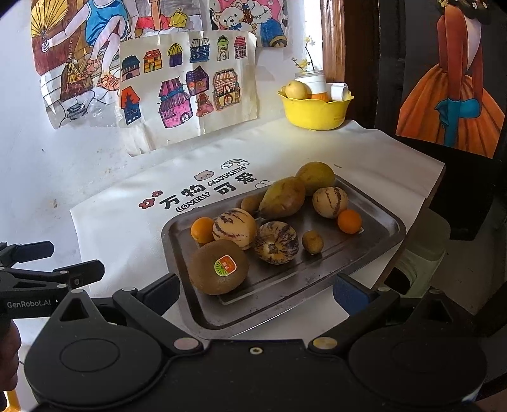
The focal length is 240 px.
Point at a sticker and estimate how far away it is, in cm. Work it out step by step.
Location: (224, 266)
Opposite edges: (216, 272), (233, 260)
Apparent span = √((233 - 216)² + (272 - 260)²) = 21 px
True span ≈ 2.1 cm
Depth = focal length · true span / apparent span = 240 · 2.1 / 21 = 24.0 cm
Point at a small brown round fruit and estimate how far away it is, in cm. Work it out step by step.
Location: (312, 241)
Opposite edges: (304, 233), (321, 250)
Apparent span = √((321 - 304)² + (250 - 233)²) = 24 px
True span ≈ 2.9 cm
Depth = focal length · true span / apparent span = 240 · 2.9 / 24 = 29.0 cm
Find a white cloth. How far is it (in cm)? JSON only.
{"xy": [117, 232], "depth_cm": 34.3}
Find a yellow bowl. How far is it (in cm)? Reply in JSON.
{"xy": [309, 113], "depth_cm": 54.7}
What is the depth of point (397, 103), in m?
0.72
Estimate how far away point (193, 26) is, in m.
0.39
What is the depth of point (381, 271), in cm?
25.5
